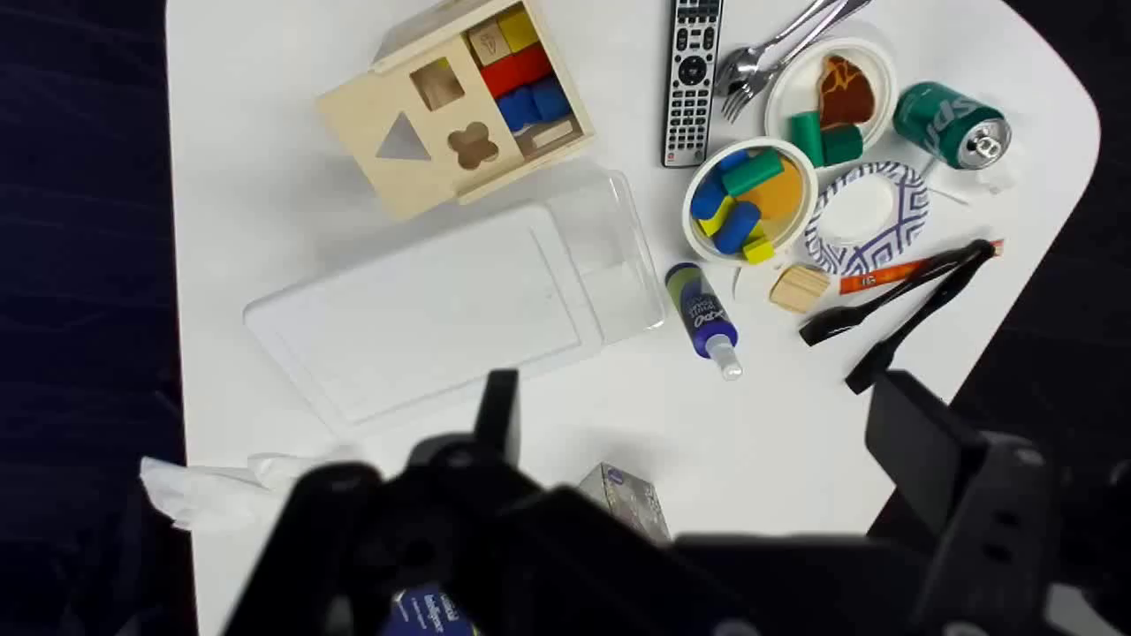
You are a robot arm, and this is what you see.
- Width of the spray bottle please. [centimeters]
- 4.9 cm
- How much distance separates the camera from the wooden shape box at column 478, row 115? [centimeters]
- 55.2 cm
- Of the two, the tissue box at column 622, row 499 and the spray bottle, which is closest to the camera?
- The spray bottle
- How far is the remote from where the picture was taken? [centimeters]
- 67.6 cm
